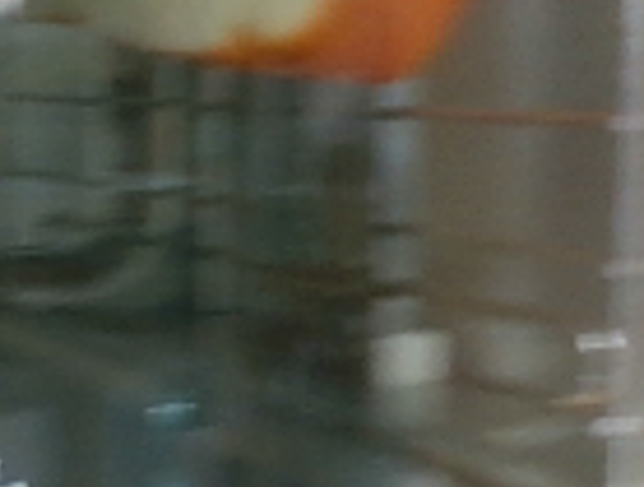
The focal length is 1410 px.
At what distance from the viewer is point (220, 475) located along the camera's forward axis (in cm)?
21.4

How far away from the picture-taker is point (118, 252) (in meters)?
0.38

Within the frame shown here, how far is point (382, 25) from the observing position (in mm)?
200

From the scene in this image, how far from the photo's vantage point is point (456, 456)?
22.5cm

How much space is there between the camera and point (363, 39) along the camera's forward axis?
20.2cm

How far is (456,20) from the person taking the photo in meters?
0.20

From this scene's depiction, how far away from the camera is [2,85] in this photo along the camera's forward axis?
1.174ft

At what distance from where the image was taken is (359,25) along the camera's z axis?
200mm
